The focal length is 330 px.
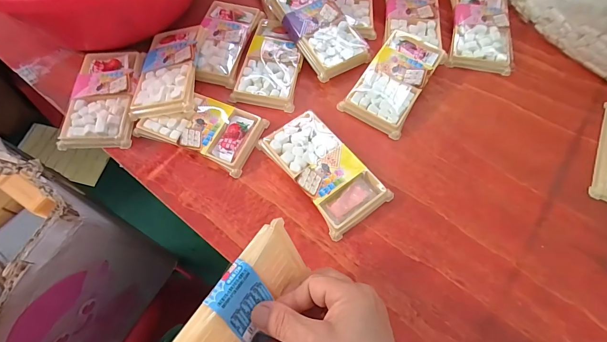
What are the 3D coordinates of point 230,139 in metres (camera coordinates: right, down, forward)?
(-0.081, -0.035, 0.362)

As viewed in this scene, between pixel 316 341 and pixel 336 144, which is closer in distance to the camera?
pixel 316 341

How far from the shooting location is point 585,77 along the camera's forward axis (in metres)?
0.430

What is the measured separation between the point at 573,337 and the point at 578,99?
10.70 inches

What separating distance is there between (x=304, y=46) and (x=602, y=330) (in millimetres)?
407

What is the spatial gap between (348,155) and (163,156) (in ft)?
0.673

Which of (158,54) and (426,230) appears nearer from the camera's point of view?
(426,230)

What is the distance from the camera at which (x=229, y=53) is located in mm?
413

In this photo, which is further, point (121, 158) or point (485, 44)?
point (485, 44)

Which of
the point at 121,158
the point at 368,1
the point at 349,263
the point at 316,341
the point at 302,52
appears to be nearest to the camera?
the point at 316,341

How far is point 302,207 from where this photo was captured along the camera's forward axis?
0.344m

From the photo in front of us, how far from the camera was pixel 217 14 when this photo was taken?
1.452 feet

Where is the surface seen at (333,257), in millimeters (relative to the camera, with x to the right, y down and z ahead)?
(28, 84, 324)

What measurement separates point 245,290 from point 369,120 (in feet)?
0.789

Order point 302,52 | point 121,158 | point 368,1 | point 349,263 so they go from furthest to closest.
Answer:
point 368,1
point 302,52
point 121,158
point 349,263

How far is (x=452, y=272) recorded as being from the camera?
0.323 m

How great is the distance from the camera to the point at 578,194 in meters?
0.362

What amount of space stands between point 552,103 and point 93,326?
0.646 m

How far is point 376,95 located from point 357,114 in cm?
3.2

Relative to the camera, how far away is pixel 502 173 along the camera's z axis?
36.9 cm

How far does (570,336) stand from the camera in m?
0.302

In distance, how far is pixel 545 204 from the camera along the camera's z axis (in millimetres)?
354

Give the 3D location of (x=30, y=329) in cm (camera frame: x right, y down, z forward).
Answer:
(-28.3, 16.4, 32.9)
